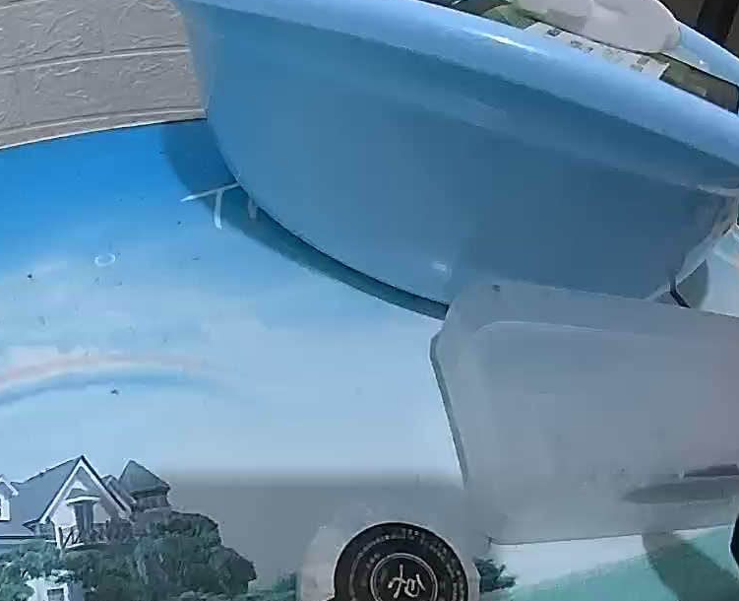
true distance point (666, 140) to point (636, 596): 10 centimeters
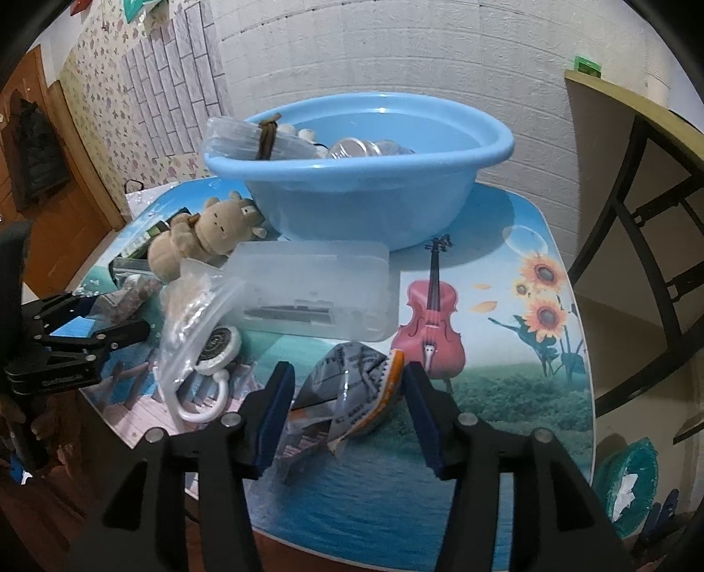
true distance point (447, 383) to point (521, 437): 8 centimeters
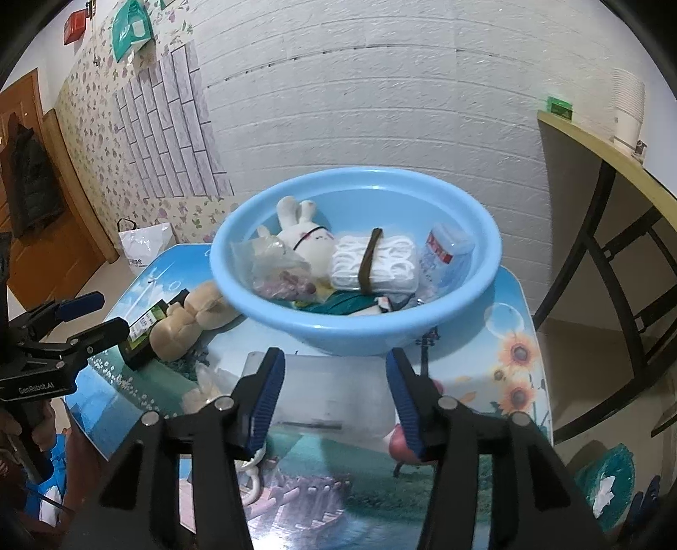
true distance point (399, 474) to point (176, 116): 105 centimeters
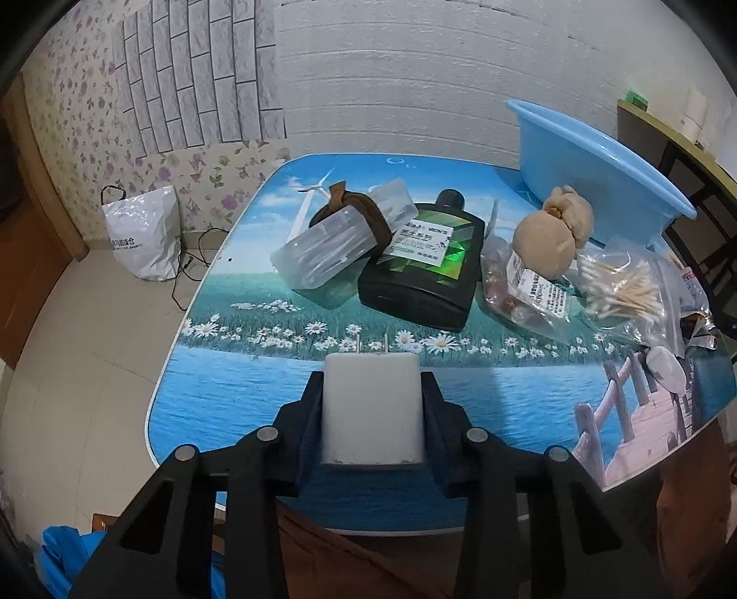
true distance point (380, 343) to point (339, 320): 3 centimeters
